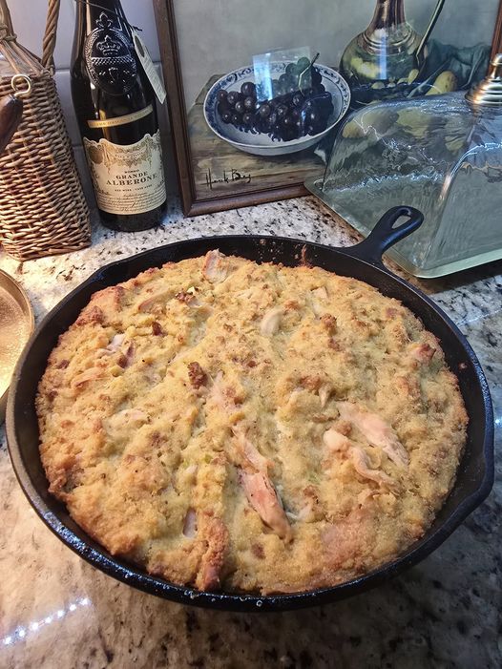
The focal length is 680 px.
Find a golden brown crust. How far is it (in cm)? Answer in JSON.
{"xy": [250, 423], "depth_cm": 47.3}
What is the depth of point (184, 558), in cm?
41.3
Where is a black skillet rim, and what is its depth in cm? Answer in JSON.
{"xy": [231, 597], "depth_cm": 37.0}
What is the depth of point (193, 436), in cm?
47.3
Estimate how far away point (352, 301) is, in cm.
57.6
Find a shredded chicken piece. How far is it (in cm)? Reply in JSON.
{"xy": [266, 503], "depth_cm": 43.0}
